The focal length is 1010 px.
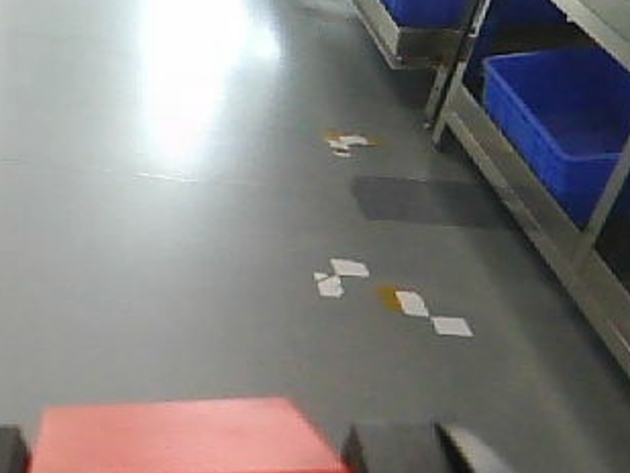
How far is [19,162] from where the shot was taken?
6.467 feet

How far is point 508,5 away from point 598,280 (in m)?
0.851

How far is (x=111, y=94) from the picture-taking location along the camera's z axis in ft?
7.526

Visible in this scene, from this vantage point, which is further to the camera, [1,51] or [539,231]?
[1,51]

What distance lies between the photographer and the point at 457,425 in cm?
168.4

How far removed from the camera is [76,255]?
1.772 m

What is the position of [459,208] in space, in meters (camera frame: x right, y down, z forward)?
(0.311, -0.061, 2.256)

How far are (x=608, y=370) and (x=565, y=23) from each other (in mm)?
998

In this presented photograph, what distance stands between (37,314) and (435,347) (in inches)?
27.56

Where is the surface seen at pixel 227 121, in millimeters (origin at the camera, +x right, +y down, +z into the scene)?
(-204, -269, 2330)

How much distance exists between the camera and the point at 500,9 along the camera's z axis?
231.1cm

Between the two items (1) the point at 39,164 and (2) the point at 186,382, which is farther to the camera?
(1) the point at 39,164

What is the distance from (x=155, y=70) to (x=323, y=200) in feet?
2.031

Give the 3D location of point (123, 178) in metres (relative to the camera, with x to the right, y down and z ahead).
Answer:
(-0.390, -0.119, 2.019)

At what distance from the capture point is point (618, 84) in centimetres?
226.4

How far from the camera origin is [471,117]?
229.0 cm

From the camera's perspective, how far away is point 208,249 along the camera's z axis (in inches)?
74.58

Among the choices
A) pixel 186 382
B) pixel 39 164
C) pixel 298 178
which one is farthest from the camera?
pixel 298 178

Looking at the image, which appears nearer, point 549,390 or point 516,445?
point 516,445

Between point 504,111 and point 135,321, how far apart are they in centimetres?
93.0

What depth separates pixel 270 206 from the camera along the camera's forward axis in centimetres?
206.6

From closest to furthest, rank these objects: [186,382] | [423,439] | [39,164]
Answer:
[423,439]
[186,382]
[39,164]

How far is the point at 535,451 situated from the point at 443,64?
1.102 metres
